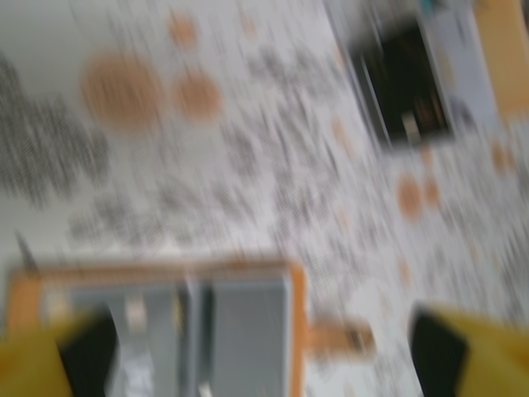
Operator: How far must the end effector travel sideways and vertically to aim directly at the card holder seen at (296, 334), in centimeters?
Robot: Translate 2.3 centimetres right and 10.5 centimetres down.
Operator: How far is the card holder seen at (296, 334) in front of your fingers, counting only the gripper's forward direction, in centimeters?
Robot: About 9.5 centimetres, forward only.
